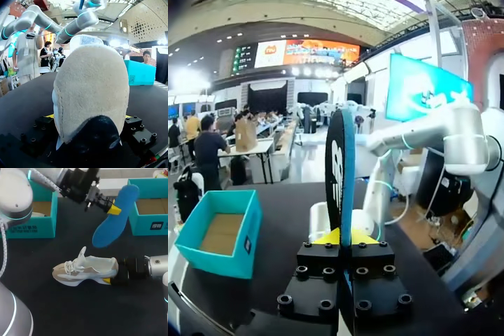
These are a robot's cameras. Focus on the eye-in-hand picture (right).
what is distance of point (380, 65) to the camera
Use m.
Looks like 3.75 m.

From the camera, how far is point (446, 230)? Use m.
I'd estimate 1.43 m.

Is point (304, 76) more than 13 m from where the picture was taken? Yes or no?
No.

